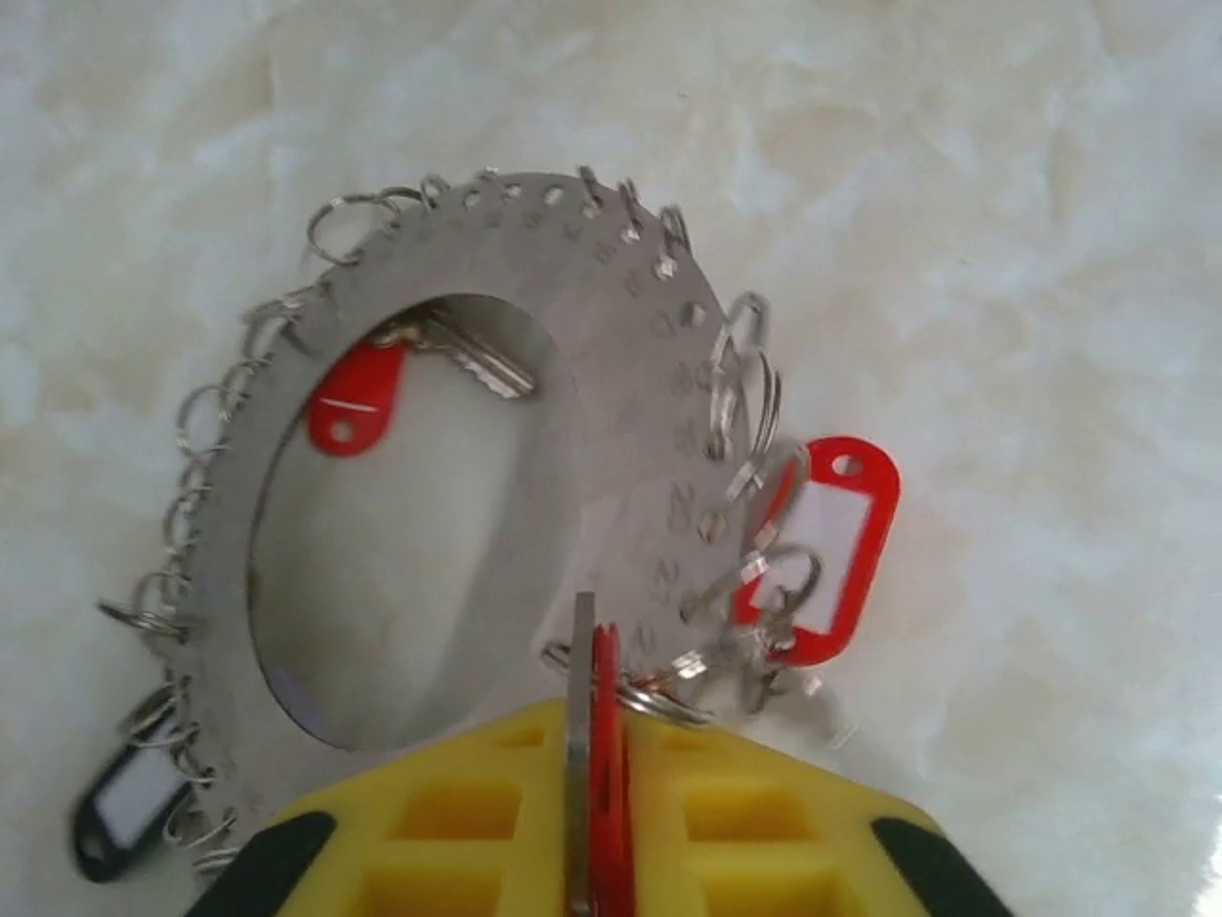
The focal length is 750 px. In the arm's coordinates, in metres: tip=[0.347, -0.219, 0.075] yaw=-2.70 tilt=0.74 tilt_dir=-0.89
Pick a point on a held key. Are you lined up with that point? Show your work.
Held key: pixel (606, 698)
Going straight down, the gripper lands at: (669, 711)
Error right in the picture ~ 0.005 m (measured in the arm's xy plane; from this camera angle, the point appears left of the landing spot)
Error up in the picture ~ 0.005 m
Picture right, in the arm's axes = (cos(yaw), sin(yaw)) = (cos(-2.70), sin(-2.70)) = (-0.904, -0.427)
Picture up, in the arm's axes = (-sin(yaw), cos(yaw)) = (0.427, -0.904)
Move = error right * picture right + error up * picture up = 0.005 * (-0.904, -0.427) + 0.005 * (0.427, -0.904) = (-0.002, -0.007) m
New position = tip + move = (0.347, -0.219) + (-0.002, -0.007) = (0.345, -0.226) m
Length of the move = sqrt((-0.002)**2 + (-0.007)**2) = 0.007 m
Lined up (within 0.02 m)? 0.007 < 0.02, so yes
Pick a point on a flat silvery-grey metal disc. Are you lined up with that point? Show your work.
Flat silvery-grey metal disc: pixel (611, 421)
Going straight down, the gripper lands at: (669, 711)
Error right in the picture ~ -0.003 m
Error up in the picture ~ 0.047 m
Picture right, in the arm's axes = (cos(yaw), sin(yaw)) = (cos(-2.70), sin(-2.70)) = (-0.904, -0.427)
Picture up, in the arm's axes = (-sin(yaw), cos(yaw)) = (0.427, -0.904)
Move = error right * picture right + error up * picture up = -0.003 * (-0.904, -0.427) + 0.047 * (0.427, -0.904) = (0.023, -0.041) m
New position = tip + move = (0.347, -0.219) + (0.023, -0.041) = (0.370, -0.260) m
Length of the move = sqrt(0.023**2 + (-0.041)**2) = 0.047 m
Lined up (within 0.02 m)? 0.047 >= 0.02, so no
